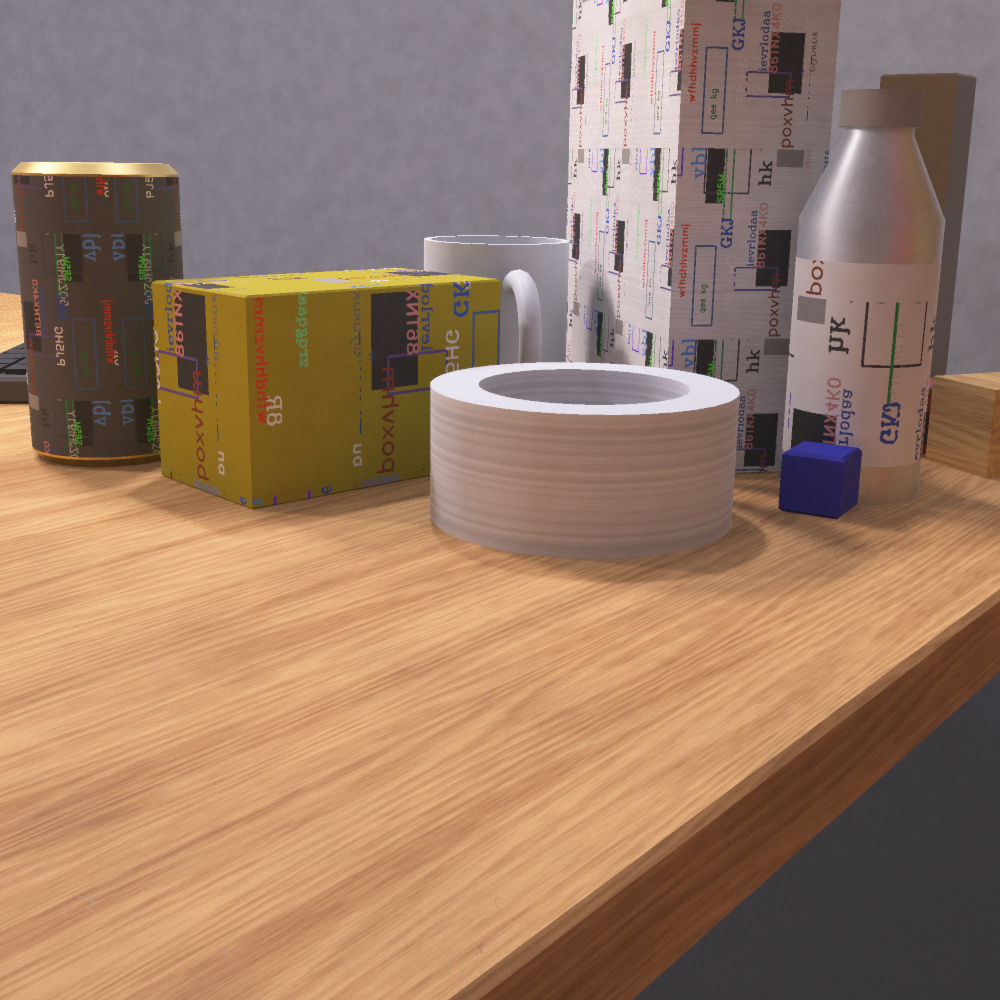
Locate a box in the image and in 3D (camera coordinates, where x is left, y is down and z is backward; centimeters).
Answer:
[310, 376], at (7.0, -4.6, -48.5)

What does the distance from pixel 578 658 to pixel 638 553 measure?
9.4cm

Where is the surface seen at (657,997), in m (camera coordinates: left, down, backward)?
(-0.157, 0.495, -1.297)

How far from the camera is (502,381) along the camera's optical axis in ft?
1.617

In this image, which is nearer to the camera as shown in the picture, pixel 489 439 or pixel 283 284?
pixel 489 439

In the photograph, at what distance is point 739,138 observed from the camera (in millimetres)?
511

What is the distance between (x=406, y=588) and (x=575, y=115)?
342 millimetres

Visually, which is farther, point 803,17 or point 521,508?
point 803,17

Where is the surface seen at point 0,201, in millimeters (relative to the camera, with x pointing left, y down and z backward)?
(1765, -1055, -4611)

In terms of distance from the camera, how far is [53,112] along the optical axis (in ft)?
14.691

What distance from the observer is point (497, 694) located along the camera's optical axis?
0.318 m

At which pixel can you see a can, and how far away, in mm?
(94, 304), 520 mm

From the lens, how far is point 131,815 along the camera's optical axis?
25.7 cm

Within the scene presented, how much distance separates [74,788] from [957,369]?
3.969 m

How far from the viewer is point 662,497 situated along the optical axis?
428mm

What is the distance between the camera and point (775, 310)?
532 millimetres

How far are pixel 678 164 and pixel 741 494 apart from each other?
0.131m

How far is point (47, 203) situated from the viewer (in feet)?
1.678

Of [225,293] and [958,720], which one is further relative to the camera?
[958,720]
